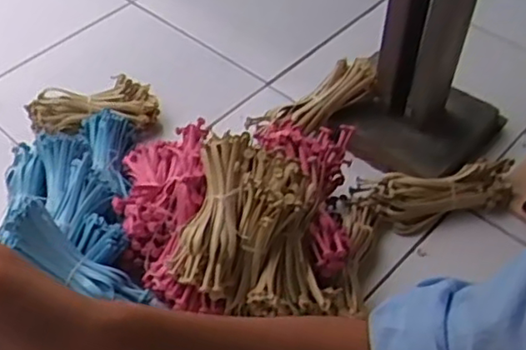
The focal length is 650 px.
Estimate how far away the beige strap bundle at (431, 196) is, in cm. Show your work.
Opposite edges: (352, 203), (510, 181)
Actual size ≈ 23.5 cm
Size in pixels = √((510 - 352)² + (203 - 181)²) = 160 px
Depth = focal length · actual size / size in pixels = 650 · 23.5 / 160 = 95.5 cm
